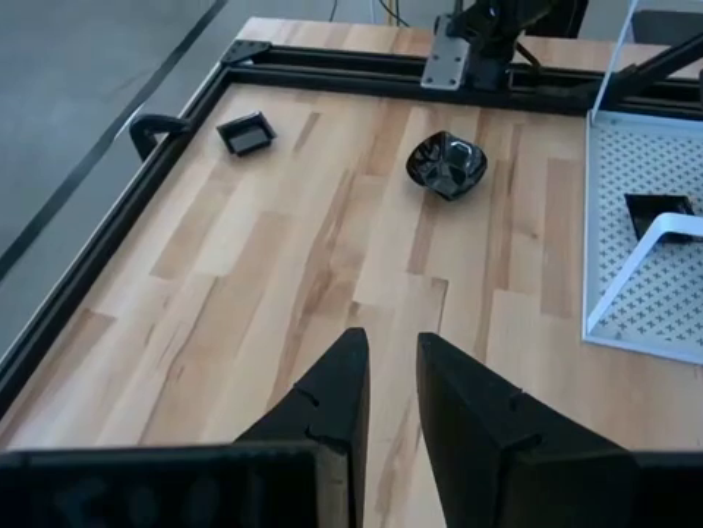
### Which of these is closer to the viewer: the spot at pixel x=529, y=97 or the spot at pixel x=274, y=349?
the spot at pixel x=274, y=349

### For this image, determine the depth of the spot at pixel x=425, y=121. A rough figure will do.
612 mm

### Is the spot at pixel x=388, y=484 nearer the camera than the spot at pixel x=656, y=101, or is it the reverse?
the spot at pixel x=388, y=484

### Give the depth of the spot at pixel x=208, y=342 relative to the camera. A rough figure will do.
449 mm

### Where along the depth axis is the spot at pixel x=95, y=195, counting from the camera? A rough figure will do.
1850 mm

